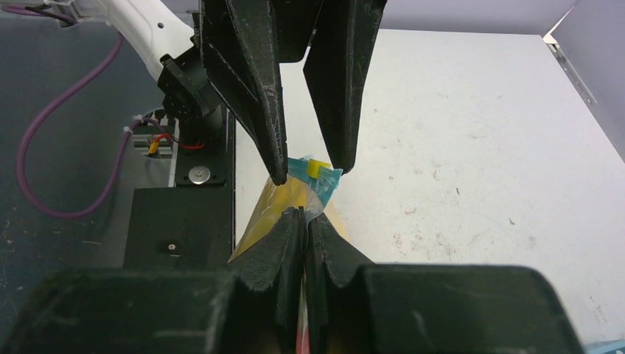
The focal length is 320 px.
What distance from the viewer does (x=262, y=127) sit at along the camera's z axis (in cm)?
14.9

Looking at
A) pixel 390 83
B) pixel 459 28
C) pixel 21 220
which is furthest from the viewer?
pixel 459 28

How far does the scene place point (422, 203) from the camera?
19.31 inches

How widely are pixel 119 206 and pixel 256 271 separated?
429 mm

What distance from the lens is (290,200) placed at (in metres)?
0.158

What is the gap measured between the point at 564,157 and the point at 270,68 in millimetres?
651

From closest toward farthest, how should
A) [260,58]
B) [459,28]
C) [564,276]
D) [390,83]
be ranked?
[260,58] → [564,276] → [390,83] → [459,28]

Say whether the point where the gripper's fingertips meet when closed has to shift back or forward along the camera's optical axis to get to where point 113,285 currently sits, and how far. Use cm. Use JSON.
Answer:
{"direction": "back", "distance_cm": 11.7}

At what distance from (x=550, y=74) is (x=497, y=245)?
17.94 inches

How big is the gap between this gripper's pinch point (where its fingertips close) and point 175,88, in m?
0.301

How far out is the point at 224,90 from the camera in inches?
6.49

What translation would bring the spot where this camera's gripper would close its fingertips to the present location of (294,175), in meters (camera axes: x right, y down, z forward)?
(-0.005, -0.019, 0.011)

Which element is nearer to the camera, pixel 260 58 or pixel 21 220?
pixel 260 58

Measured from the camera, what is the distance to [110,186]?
439mm

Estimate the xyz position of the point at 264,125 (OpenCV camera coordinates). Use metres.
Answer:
(-0.021, -0.023, 0.145)

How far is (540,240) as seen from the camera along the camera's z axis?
485 mm

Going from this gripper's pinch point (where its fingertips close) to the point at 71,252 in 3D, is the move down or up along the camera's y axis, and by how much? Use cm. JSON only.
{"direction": "down", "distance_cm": 7.6}

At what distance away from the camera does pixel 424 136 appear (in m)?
0.556

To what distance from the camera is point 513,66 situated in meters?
0.684

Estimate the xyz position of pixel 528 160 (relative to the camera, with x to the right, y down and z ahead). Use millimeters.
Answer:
(385, -29, 559)

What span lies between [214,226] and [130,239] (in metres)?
0.105

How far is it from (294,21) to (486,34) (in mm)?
735

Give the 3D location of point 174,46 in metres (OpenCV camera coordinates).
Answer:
(-0.158, -0.151, 0.369)

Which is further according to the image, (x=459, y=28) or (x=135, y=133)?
(x=459, y=28)

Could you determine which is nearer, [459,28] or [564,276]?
[564,276]

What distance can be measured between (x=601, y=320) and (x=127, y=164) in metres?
0.699

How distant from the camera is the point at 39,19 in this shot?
581mm
